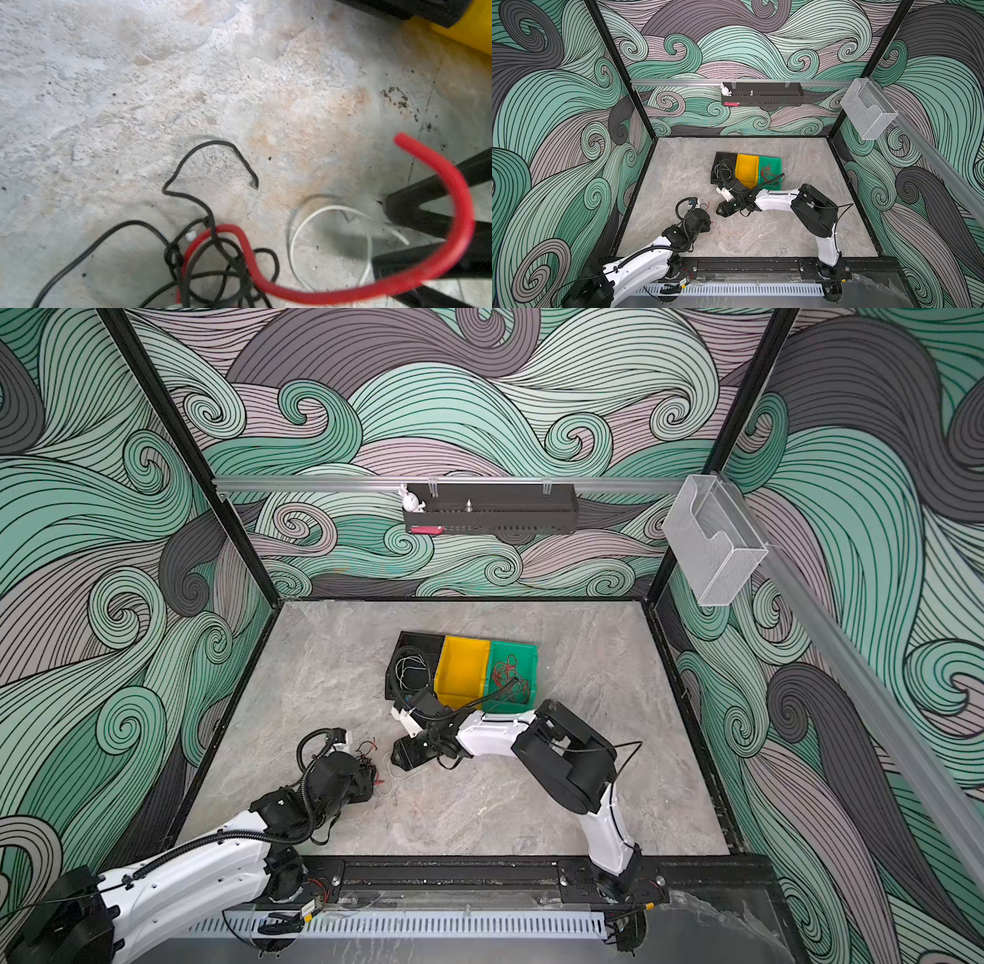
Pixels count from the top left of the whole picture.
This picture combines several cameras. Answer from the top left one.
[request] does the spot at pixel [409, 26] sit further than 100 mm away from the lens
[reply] Yep
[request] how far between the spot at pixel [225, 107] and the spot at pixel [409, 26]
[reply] 163 mm
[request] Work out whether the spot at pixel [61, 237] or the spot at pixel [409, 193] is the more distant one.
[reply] The spot at pixel [409, 193]
